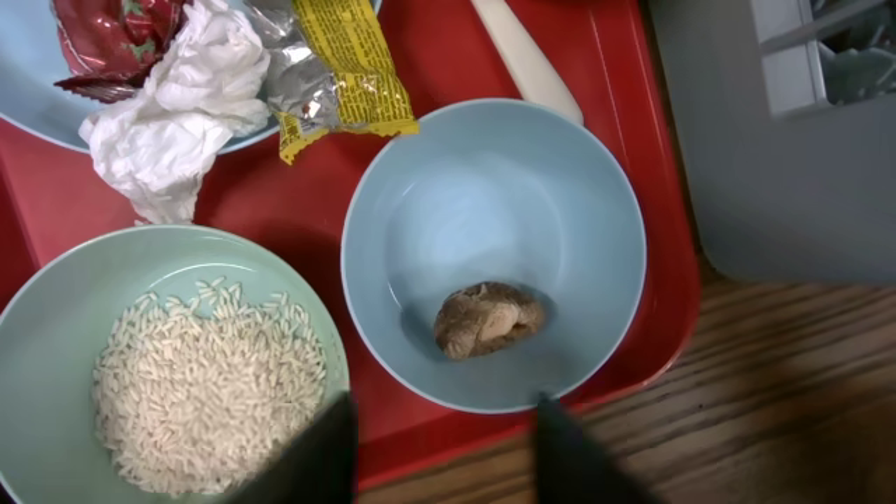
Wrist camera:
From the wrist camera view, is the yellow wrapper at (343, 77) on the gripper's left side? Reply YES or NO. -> YES
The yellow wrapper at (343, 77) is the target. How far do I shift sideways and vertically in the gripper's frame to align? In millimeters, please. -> The alignment correction needed for the yellow wrapper at (343, 77) in the gripper frame is 35 mm to the left and 58 mm up.
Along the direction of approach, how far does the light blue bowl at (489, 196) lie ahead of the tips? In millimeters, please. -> 136 mm from the fingertips.
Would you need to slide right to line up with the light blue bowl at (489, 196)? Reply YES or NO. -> YES
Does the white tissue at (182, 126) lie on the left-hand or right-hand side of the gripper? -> From what I can see, left.
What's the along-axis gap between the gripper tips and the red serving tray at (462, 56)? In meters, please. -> Approximately 0.16 m.
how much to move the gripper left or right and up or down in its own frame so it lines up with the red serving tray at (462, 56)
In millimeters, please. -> Move the gripper 7 mm to the right and 62 mm up.
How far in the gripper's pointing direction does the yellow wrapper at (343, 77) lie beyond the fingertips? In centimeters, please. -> 10 cm from the fingertips.
